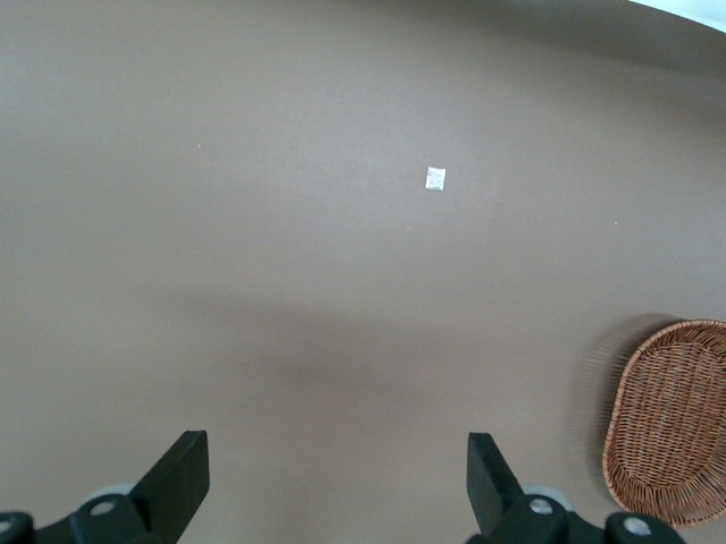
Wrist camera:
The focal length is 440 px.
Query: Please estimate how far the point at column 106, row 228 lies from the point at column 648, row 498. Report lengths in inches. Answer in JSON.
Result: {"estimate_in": 33.8}
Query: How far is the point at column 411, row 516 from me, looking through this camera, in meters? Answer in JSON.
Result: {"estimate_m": 0.648}
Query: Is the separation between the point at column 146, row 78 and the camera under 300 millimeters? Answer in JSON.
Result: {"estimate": false}
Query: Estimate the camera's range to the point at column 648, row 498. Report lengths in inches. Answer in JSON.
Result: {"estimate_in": 25.5}
